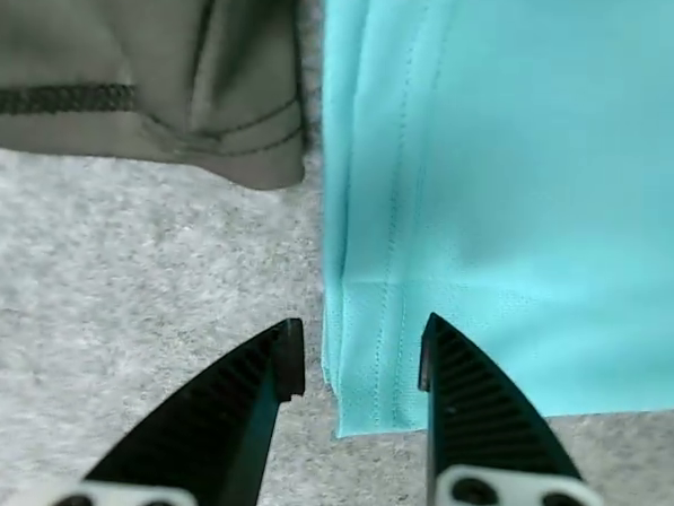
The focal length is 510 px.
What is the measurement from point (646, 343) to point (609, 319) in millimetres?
19

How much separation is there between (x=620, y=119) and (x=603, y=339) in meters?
0.074

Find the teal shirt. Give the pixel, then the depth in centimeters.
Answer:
[504, 188], 13.7 centimeters

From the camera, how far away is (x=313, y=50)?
114 mm

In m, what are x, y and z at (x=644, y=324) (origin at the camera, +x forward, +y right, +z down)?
(0.167, 0.098, 0.023)

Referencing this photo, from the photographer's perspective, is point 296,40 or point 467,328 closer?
point 296,40

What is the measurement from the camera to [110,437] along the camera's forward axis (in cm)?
17.8

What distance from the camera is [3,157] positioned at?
0.120 meters

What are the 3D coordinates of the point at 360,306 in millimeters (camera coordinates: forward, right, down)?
(152, 7, 16)

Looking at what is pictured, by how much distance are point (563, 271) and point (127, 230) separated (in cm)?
12.4

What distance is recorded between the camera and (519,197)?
0.456ft

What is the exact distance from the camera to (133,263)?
139mm

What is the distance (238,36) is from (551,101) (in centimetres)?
7.5

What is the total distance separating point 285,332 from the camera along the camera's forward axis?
4.96 inches

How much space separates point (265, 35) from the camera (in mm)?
107

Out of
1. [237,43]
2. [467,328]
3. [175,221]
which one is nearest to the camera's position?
[237,43]

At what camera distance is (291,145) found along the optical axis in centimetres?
11.9
